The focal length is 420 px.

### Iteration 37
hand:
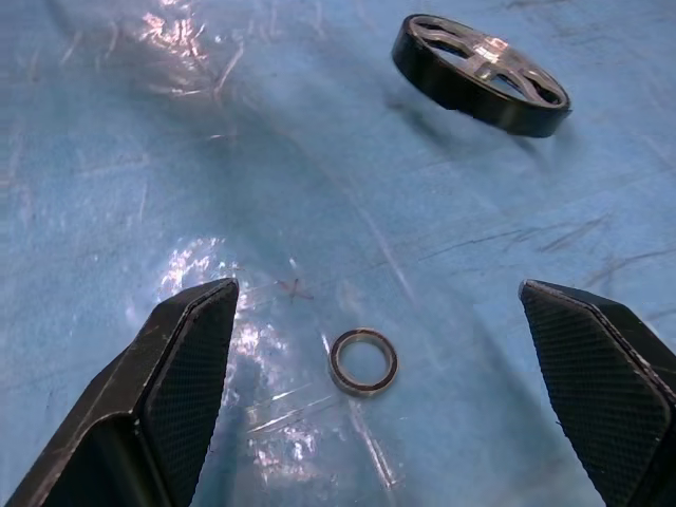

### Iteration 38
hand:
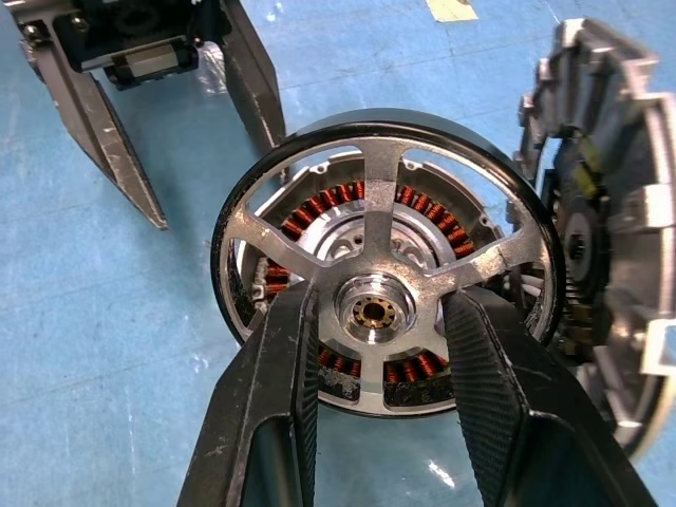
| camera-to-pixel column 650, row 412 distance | 7 cm |
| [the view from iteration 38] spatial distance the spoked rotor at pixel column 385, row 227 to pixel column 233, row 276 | 4 cm |
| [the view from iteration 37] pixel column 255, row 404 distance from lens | 11 cm |
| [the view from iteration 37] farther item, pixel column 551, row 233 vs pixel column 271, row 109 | pixel column 271, row 109 |
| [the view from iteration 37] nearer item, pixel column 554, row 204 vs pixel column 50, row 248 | pixel column 50, row 248 |
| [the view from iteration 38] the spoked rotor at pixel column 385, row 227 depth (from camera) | 9 cm |
